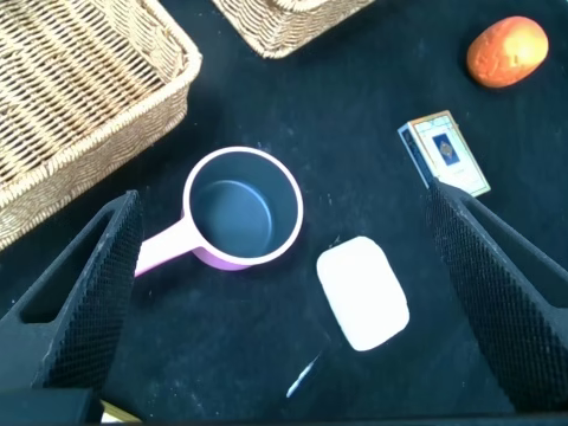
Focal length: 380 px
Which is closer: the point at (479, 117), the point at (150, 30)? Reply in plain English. In the depth comparison of the point at (479, 117) and the point at (150, 30), the closer one is the point at (150, 30).
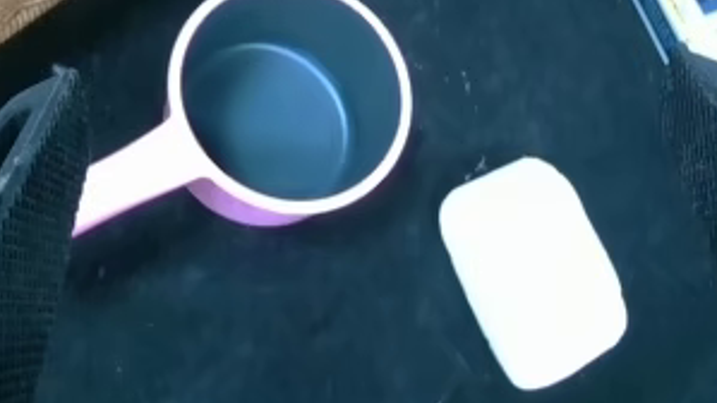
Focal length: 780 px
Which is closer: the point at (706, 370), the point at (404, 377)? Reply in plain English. In the depth comparison of the point at (706, 370) and the point at (404, 377), the closer one is the point at (404, 377).
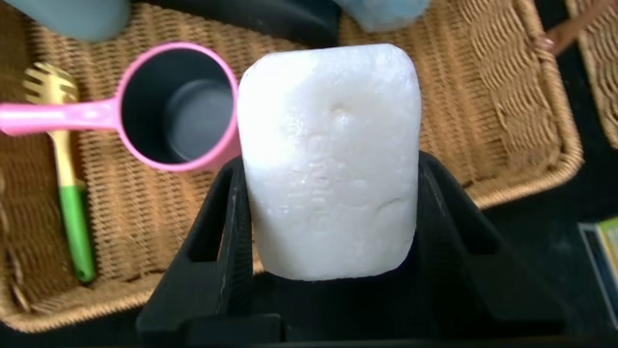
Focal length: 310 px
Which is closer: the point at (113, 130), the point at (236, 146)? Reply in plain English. In the depth comparison of the point at (113, 130) and the point at (236, 146), the closer one is the point at (236, 146).
